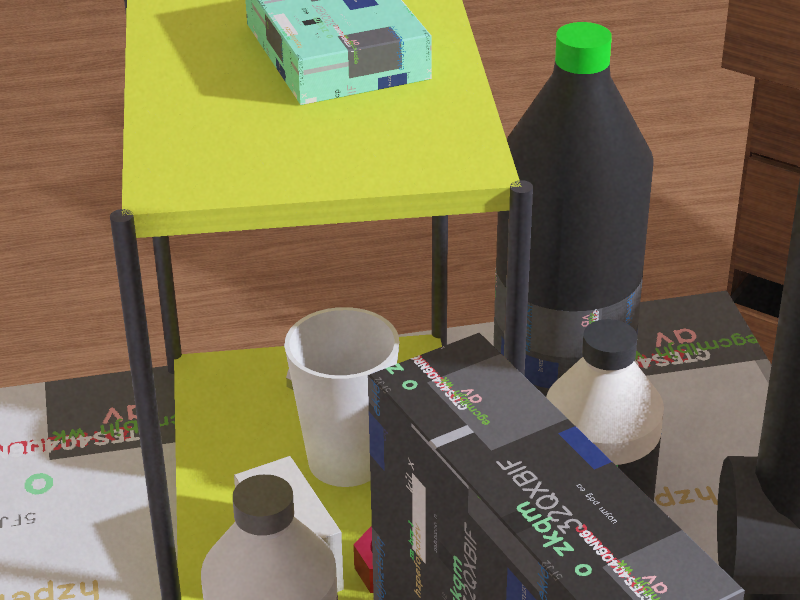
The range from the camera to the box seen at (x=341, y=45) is 33.5 in.
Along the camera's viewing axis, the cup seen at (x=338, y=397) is 40.0 in out.
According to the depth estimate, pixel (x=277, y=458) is 43.0 in from the camera.
